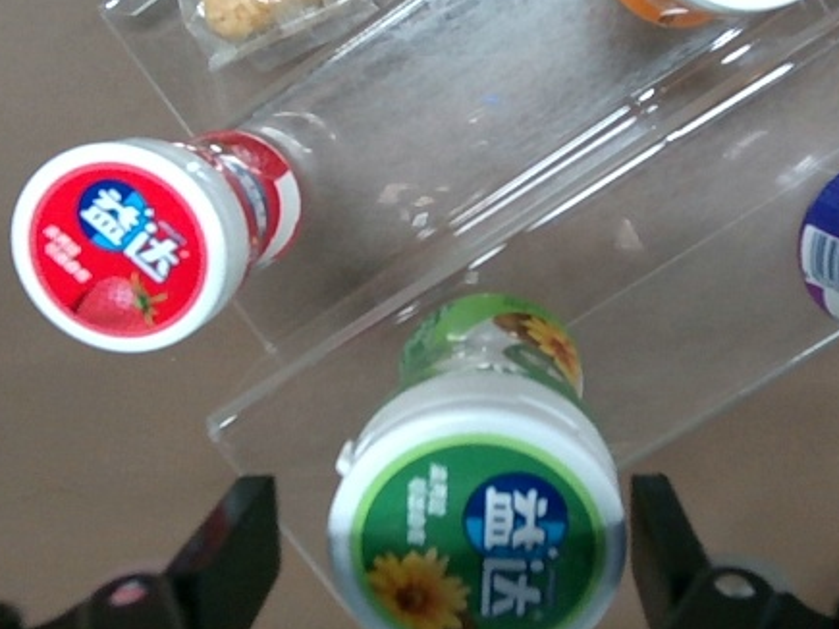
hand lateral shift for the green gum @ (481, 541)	Right: 0.2 inches
